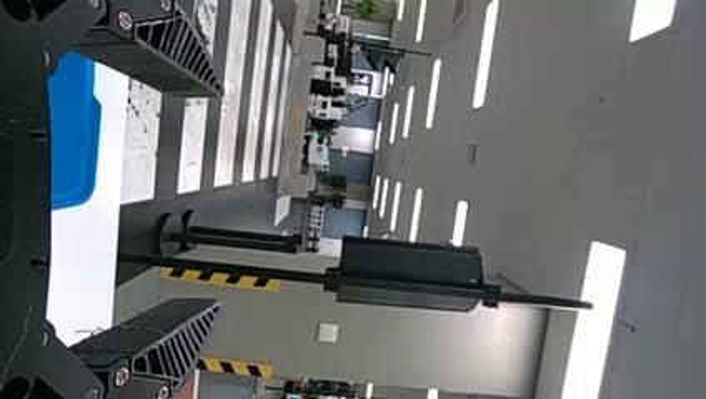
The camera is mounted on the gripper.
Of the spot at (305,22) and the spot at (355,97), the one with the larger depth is the spot at (355,97).
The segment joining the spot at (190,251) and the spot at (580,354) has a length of 9.0 feet.
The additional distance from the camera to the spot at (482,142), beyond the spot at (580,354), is 6.8 feet.
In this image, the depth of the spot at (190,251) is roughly 9.1 feet.
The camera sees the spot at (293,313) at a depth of 8.1 feet.
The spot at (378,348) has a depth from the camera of 8.2 feet.
